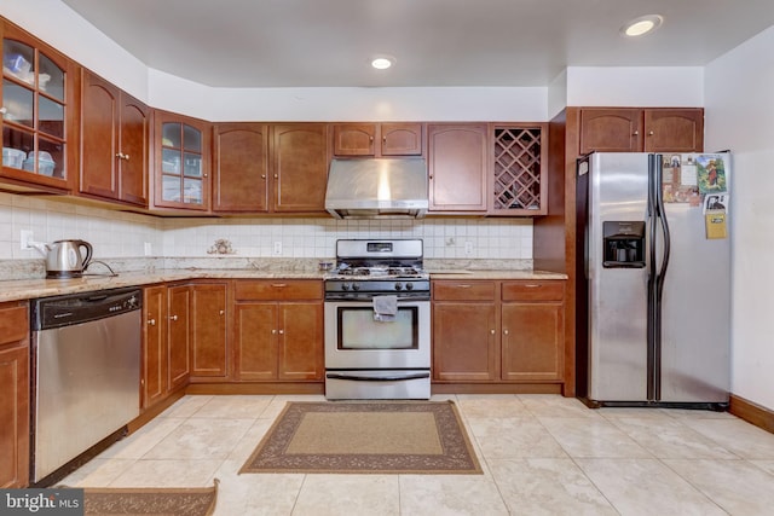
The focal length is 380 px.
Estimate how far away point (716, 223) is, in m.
2.578
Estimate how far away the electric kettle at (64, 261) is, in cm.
227.3
